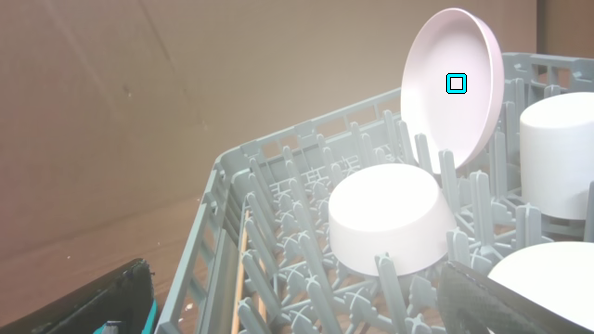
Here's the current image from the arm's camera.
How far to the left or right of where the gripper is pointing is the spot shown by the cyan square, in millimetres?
Probably 189 mm to the right.

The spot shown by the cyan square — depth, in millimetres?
Its depth is about 354 mm.

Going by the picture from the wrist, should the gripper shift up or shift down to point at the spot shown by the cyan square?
Go up.

